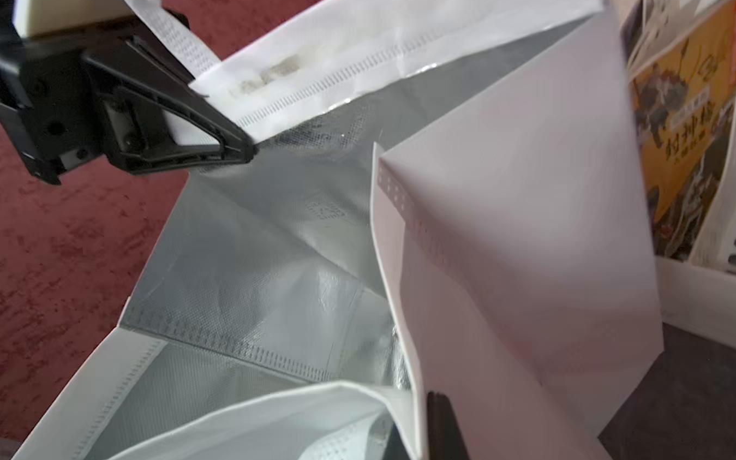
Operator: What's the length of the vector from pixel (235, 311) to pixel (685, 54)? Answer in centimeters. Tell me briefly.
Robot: In the real scene, pixel (235, 311) and pixel (685, 54) are separated by 40 centimeters, point to point.
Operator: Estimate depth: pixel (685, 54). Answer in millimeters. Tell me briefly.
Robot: Relative to the camera, pixel (685, 54) sits at a depth of 254 millimeters.
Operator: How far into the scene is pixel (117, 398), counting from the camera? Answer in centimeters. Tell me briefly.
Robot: Pixel (117, 398) is at a depth of 25 centimeters.
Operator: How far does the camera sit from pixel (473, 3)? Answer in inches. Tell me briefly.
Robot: Pixel (473, 3) lies at roughly 4 inches from the camera.
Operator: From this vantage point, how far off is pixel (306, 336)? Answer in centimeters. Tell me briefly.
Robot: The distance between the lens and pixel (306, 336) is 32 centimeters.
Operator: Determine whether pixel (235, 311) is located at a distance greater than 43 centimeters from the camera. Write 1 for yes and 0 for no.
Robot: 0
